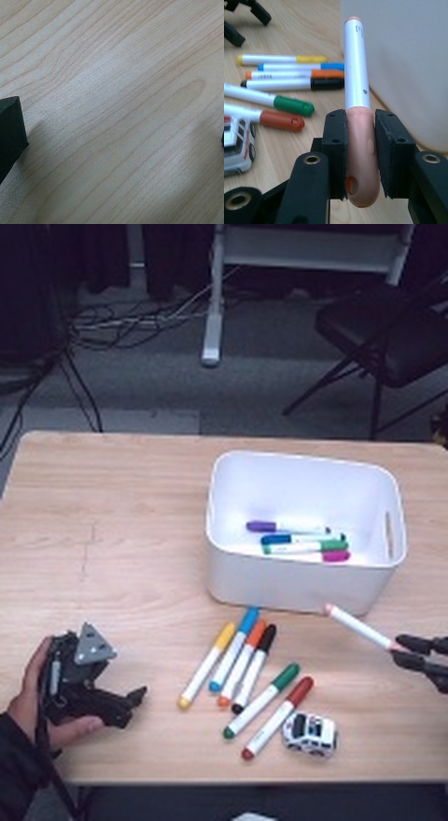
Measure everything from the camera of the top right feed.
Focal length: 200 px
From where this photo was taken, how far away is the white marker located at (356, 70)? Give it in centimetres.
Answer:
The white marker located at (356, 70) sits about 13.2 centimetres away.
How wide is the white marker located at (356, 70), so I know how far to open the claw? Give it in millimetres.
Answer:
The white marker located at (356, 70): about 14 millimetres.
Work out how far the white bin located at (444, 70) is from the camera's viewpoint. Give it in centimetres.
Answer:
I'd say 15.0 centimetres.
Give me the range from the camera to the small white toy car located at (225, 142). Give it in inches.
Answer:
I'd say 6.4 inches.
